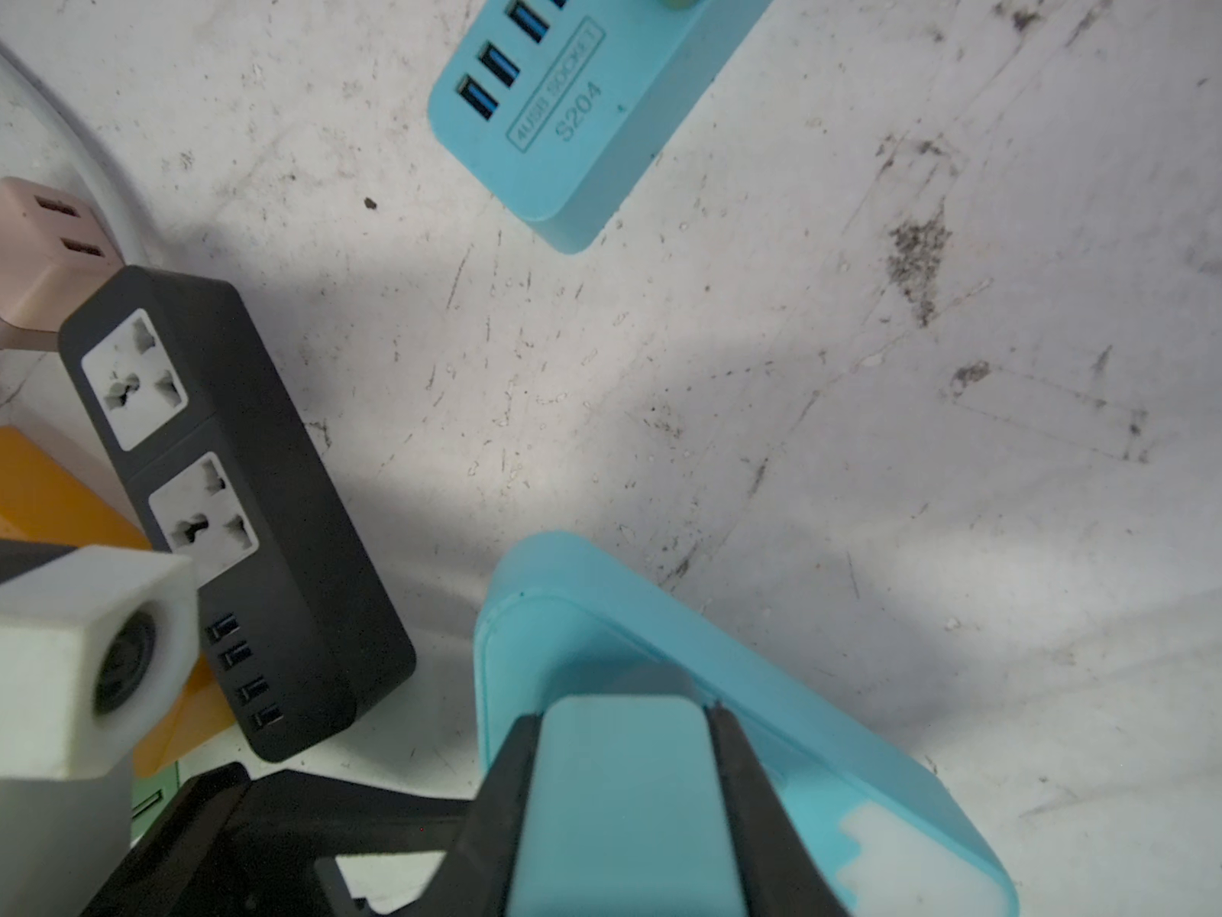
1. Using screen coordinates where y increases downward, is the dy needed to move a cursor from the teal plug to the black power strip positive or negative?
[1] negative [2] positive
2
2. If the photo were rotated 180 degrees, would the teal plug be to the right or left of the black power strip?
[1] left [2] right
1
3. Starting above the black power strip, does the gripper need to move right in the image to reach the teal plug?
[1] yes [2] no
1
